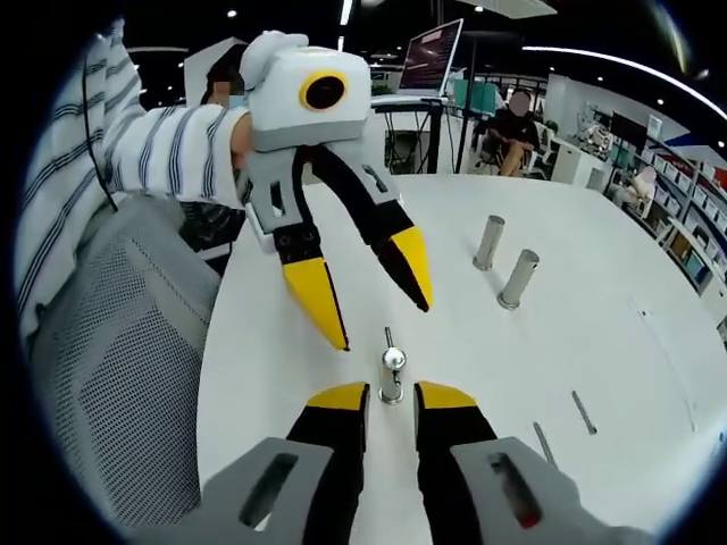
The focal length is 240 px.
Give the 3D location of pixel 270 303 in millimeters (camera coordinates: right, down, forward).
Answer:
(-112, 26, 232)

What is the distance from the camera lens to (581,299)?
0.763 feet

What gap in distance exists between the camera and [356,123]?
13.4cm

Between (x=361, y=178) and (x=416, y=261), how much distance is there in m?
0.06

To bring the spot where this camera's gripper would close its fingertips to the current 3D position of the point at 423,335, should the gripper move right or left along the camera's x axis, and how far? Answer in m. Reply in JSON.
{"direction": "right", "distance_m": 0.035}

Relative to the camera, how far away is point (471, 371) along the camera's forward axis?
0.18 metres

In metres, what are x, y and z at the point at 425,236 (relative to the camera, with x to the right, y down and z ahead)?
(0.062, -0.057, 0.317)

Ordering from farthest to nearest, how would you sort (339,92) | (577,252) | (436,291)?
(577,252)
(436,291)
(339,92)

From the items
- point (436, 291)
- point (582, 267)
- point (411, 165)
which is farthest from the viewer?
point (411, 165)

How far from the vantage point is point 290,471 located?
4.6cm

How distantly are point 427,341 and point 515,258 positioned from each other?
7.27 inches

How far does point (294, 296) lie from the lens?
11.1cm

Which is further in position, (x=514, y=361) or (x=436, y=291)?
(x=436, y=291)

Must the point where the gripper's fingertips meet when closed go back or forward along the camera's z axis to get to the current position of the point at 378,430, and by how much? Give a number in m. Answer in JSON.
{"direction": "forward", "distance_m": 0.021}

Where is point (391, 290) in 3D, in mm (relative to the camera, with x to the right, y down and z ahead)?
(13, 12, 246)

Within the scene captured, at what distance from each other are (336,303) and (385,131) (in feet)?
6.11

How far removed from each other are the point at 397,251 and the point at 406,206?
273mm

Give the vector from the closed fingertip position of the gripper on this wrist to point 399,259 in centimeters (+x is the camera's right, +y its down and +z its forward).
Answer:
(0.7, -7.3, 1.0)

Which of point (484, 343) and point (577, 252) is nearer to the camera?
point (484, 343)

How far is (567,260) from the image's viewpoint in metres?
0.29

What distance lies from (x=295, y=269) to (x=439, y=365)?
13.9 centimetres

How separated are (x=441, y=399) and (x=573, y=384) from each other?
0.577 feet

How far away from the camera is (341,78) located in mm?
95

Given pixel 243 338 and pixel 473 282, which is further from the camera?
pixel 473 282

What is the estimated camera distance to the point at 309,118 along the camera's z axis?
113 mm

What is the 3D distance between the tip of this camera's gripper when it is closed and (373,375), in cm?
5.6

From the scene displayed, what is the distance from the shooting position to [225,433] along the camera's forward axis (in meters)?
0.13
